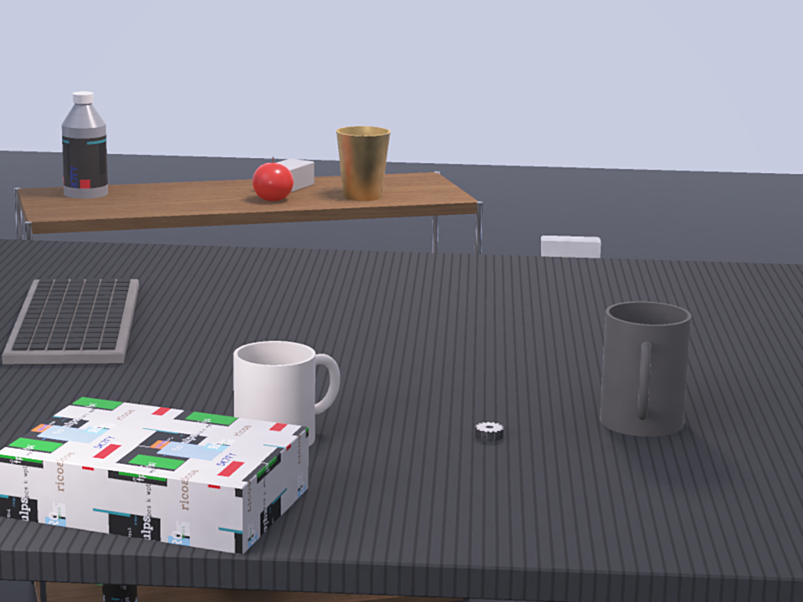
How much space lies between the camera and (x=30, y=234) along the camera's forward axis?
96.28 inches

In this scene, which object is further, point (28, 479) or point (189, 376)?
point (189, 376)

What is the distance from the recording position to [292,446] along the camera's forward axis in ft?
4.999

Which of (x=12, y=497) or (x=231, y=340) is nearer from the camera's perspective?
(x=12, y=497)

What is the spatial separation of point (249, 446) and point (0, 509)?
0.220m

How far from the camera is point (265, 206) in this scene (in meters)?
2.569

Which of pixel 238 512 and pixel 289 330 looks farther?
pixel 289 330

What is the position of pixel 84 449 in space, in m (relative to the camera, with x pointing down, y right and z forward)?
(0.127, -0.272, 1.495)

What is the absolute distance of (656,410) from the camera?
1716mm

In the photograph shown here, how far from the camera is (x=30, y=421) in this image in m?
1.728

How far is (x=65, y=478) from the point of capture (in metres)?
1.470

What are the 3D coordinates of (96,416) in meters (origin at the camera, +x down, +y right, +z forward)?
(0.104, -0.275, 1.573)

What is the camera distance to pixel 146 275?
2.257 metres

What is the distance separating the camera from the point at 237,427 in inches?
61.17

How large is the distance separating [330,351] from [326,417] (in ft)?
0.711

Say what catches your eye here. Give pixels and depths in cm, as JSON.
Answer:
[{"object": "gear", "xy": [489, 431], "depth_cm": 169.8}, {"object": "keyboard", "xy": [74, 323], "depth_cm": 199.2}]

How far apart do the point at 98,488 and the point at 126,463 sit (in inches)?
1.23

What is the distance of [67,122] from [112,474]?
121.7 cm
